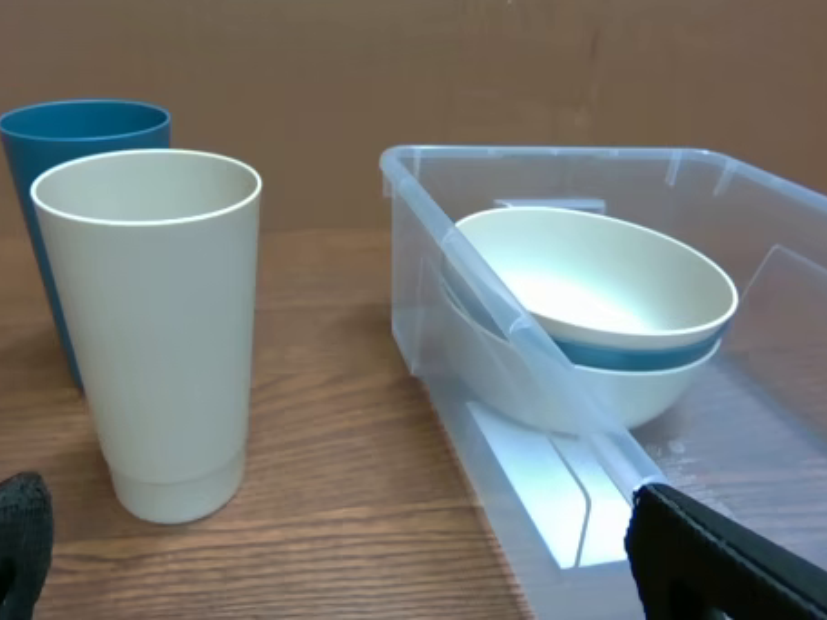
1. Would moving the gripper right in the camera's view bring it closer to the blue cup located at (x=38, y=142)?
No.
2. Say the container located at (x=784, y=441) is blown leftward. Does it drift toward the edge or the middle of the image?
The middle.
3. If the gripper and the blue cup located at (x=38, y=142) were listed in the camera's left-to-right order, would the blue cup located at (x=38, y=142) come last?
No.
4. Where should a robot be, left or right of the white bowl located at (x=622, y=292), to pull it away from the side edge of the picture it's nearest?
Left.
